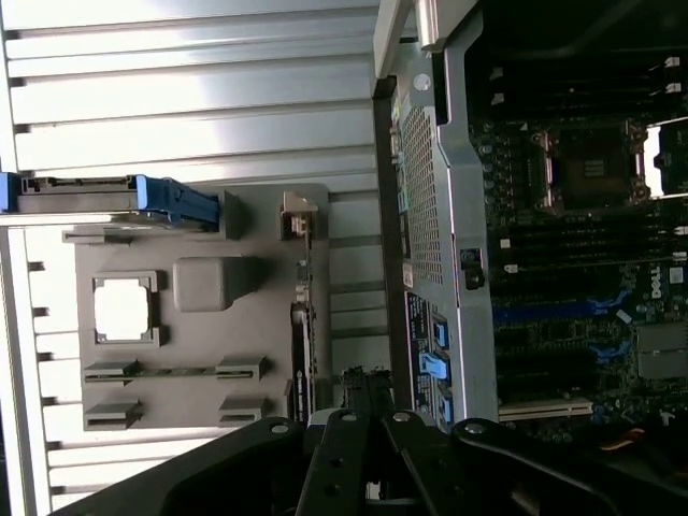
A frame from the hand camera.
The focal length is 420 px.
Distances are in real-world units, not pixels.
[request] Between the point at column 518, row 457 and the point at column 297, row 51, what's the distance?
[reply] 14.3 inches
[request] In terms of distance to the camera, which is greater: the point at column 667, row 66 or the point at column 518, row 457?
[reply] the point at column 667, row 66
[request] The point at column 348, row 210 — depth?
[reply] 14.5 inches
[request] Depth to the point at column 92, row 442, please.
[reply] 14.7 inches
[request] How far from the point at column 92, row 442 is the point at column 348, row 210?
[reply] 12.1 inches
